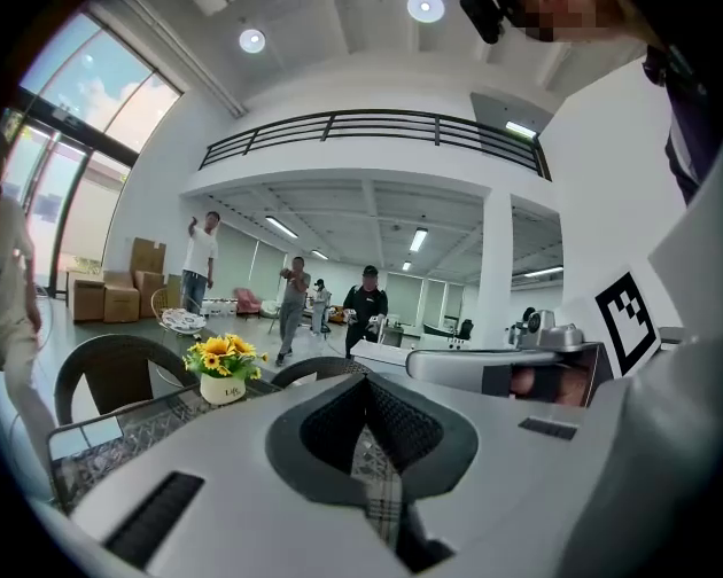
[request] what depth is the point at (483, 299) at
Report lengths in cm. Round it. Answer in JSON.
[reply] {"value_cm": 145}
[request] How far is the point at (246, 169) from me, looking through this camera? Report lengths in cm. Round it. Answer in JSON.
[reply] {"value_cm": 191}
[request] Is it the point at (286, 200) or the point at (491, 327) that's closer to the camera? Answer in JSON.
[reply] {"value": "point at (491, 327)"}
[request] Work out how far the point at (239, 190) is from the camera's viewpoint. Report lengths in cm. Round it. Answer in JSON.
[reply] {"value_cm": 265}
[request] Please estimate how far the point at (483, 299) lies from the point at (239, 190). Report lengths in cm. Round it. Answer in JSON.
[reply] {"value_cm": 420}
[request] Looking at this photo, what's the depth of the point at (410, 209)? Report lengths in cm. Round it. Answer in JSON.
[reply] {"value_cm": 263}
